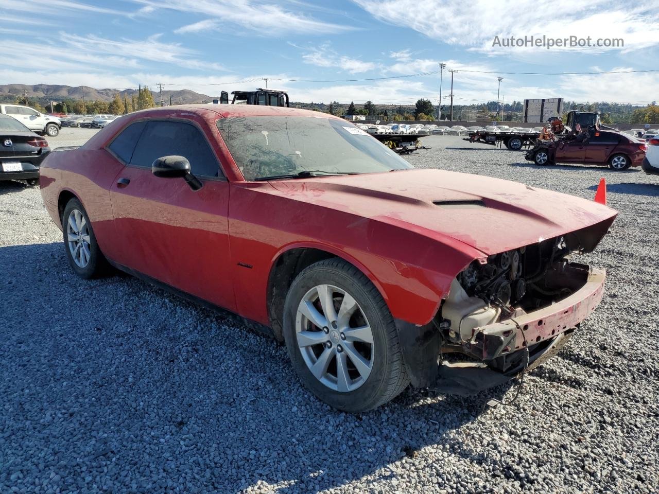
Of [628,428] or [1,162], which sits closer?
[628,428]

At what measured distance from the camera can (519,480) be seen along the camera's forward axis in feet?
6.98

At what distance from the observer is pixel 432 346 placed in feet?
7.54

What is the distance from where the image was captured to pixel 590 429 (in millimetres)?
2480

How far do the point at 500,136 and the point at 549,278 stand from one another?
2548cm

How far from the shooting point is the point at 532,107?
74.7 m

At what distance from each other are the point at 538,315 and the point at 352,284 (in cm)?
91

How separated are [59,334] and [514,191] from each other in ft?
11.0

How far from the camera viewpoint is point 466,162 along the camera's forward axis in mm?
18156

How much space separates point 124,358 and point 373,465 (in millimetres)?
1825

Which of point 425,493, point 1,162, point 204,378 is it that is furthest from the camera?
point 1,162

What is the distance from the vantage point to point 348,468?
2229 mm

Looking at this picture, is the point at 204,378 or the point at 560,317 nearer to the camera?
the point at 560,317

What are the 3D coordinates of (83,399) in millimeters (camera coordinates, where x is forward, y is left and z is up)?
(2730, 1368, -845)

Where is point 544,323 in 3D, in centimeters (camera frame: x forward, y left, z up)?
(238, -104, -37)

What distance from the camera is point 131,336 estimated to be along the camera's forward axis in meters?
3.51

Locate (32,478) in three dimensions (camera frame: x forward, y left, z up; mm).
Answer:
(2113, 1278, -994)

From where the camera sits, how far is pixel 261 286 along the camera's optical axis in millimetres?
2916

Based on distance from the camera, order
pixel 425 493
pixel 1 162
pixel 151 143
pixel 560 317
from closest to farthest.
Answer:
pixel 425 493 → pixel 560 317 → pixel 151 143 → pixel 1 162

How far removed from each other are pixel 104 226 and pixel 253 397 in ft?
7.41

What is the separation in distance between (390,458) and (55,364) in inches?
86.4

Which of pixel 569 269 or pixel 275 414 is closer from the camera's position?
pixel 275 414

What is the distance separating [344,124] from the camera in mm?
4148
